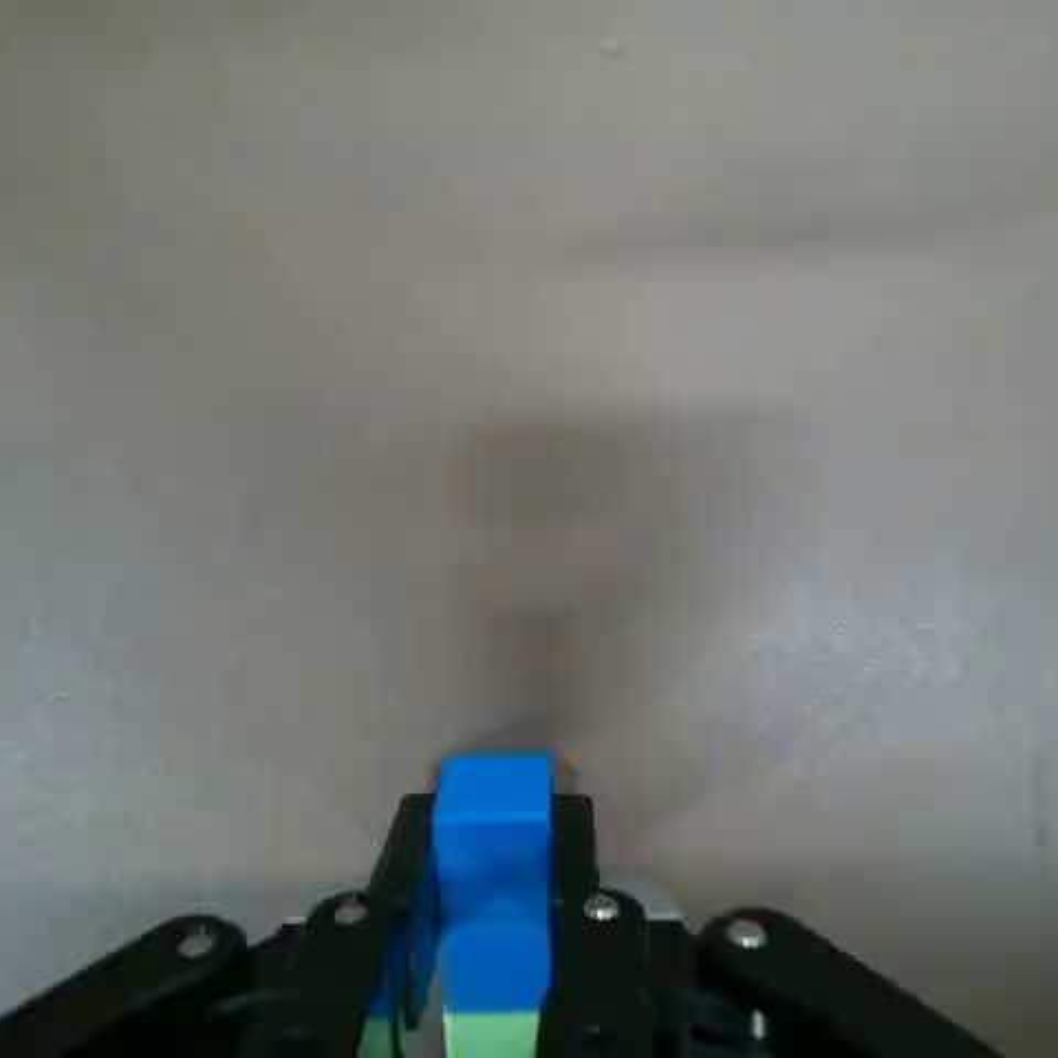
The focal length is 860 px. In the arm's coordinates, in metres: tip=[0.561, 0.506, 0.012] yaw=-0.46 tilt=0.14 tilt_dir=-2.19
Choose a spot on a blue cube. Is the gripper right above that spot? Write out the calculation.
Blue cube: at (494, 801)
Spot straight below the gripper: (502, 831)
Offset right in the image ≈ 0.001 m
Offset up in the image ≈ 0.015 m
Image right, in the arm's axes = (cos(yaw), sin(yaw)) = (cos(-0.46), sin(-0.46)) = (0.896, -0.444)
Image up, in the arm's axes = (-sin(yaw), cos(yaw)) = (0.444, 0.896)
Move = offset right × image right + offset up × image up = 0.001 × (0.896, -0.444) + 0.015 × (0.444, 0.896) = (0.008, 0.013) m
Target = tip + move = (0.561, 0.506) + (0.008, 0.013) = (0.569, 0.519) m
Distance to move = √(0.008² + 0.013²) = 0.015 m
Lined up (within 0.02 m)? 0.015 < 0.02, so yes
